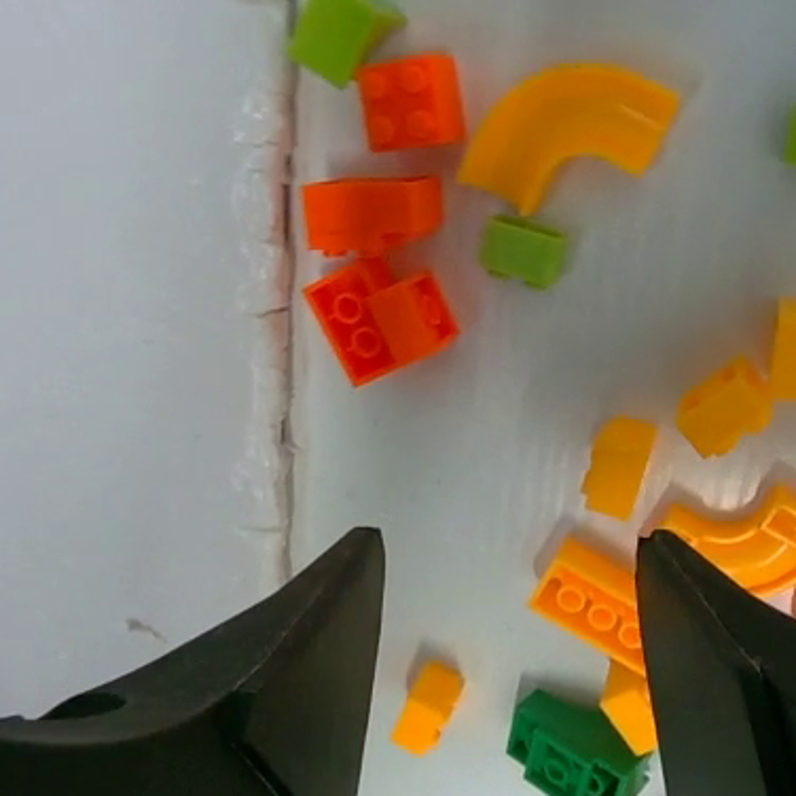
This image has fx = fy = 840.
A grasp on the red lego brick at [411, 96] requires a jaw opening of about 1.9 centimetres.
From the lens, the red lego brick at [411, 96] is about 15.4 centimetres away.
